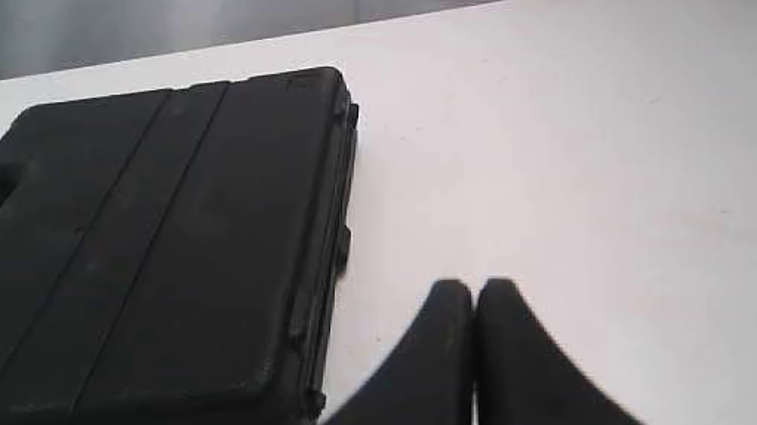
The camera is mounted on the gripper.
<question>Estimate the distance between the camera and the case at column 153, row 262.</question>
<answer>About 33.0 centimetres.</answer>
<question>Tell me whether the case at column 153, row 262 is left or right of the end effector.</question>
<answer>Left.</answer>
